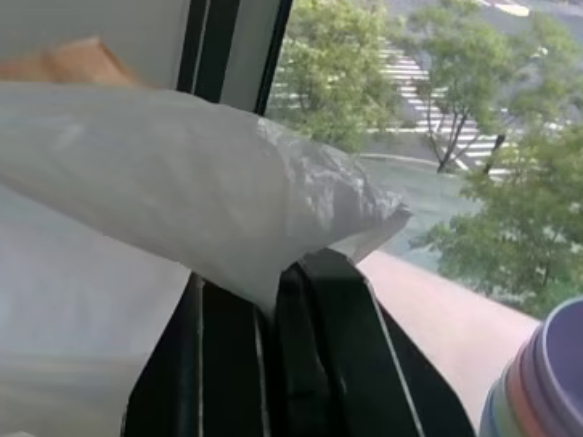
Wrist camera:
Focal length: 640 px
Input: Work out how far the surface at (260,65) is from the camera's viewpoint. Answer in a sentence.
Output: From where the picture was taken, the surface at (260,65) is about 33.1 inches away.
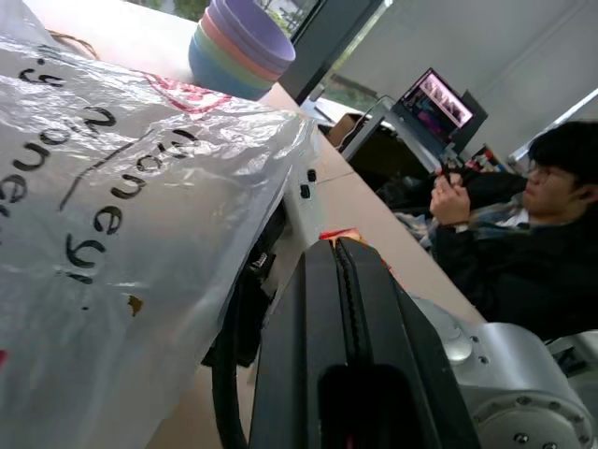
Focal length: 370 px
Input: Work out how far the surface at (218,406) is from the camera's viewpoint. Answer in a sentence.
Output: From where the picture was taken, the surface at (218,406) is about 4.5 inches away.
